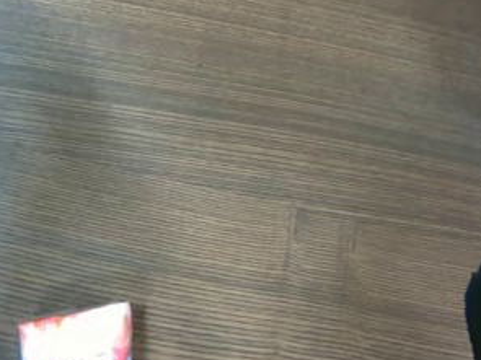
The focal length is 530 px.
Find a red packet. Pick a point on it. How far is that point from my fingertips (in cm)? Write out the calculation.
Where the fingertips would meet: at (200, 290), depth ~ 9.5 cm
Red packet: at (77, 349), depth ~ 24.1 cm
Forward = object depth - fingertip depth = 24.1 - 9.5 = 14.6 cm
Right of the fingertips ~ -5.8 cm
Down from the fingertips ~ 7.9 cm
Distance = sqrt(forward**2 + right**2 + down**2) = sqrt(14.6**2 + (-5.8)**2 + 7.9**2) = 17.6 cm
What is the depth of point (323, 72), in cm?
34.6
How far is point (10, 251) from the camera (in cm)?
27.9
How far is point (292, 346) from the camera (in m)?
0.287
